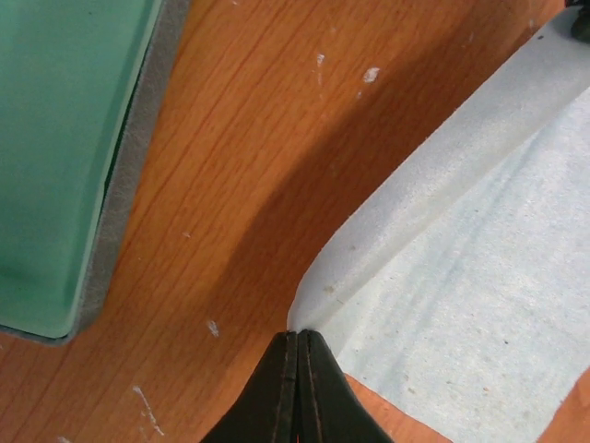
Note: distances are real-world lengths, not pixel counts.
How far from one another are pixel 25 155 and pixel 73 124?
2.0 cm

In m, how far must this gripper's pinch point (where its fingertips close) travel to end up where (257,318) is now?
0.035

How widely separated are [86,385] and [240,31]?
135 mm

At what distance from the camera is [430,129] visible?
0.410 ft

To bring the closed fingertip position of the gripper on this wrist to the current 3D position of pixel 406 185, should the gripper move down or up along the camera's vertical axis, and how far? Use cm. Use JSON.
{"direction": "up", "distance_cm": 4.6}

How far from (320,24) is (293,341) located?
0.103m

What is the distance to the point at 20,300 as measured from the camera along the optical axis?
0.119m

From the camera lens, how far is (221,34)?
4.82 inches

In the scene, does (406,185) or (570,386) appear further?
(570,386)

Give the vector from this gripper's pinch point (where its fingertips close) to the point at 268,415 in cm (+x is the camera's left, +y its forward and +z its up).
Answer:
(0.5, -3.8, 0.4)

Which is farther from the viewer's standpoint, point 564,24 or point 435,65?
point 435,65

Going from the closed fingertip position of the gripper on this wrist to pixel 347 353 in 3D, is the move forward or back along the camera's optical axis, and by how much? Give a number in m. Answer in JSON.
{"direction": "forward", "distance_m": 0.032}

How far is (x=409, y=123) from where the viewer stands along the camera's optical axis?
0.125m

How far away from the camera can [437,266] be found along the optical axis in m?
0.126

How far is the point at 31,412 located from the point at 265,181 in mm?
117

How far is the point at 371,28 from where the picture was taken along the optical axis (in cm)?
12.3

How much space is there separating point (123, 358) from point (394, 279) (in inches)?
3.93

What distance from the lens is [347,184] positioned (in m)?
0.125

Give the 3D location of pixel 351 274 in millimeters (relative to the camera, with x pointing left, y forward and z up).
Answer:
(-17, 104, -15)

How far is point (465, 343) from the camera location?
0.128 m

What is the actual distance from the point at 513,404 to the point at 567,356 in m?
0.026

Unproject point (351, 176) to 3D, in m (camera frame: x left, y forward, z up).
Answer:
(-0.021, 0.125, 0.016)

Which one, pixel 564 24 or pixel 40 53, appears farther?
pixel 40 53

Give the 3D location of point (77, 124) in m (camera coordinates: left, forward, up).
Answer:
(0.073, 0.123, 0.034)

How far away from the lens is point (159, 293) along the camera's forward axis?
0.126 metres
